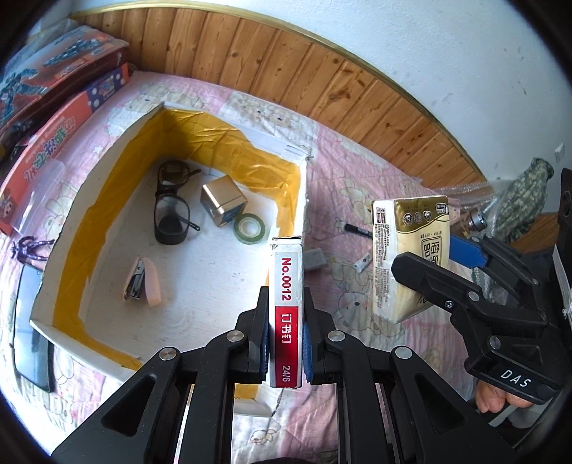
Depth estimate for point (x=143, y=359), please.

Around 19.5 centimetres.

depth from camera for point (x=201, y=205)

Around 31.6 centimetres.

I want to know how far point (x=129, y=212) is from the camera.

Around 26.2 centimetres.

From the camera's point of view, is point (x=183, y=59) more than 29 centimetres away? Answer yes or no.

Yes.

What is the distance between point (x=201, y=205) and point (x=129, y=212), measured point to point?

Around 11.3 centimetres.

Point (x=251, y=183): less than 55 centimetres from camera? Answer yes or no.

Yes.

